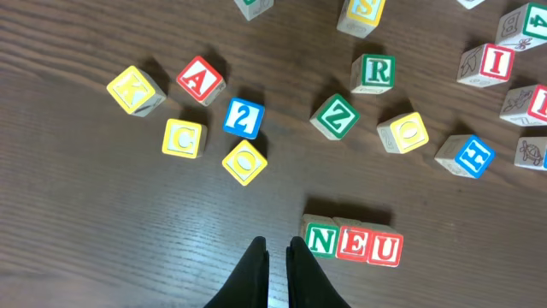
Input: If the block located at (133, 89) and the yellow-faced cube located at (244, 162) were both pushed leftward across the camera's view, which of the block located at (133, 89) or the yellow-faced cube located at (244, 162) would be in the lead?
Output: the block
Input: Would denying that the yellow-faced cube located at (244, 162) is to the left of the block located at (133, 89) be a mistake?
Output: no
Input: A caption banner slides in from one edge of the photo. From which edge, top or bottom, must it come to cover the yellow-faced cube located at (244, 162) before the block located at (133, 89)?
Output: bottom
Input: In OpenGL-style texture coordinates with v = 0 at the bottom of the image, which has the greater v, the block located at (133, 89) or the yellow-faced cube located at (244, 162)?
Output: the block
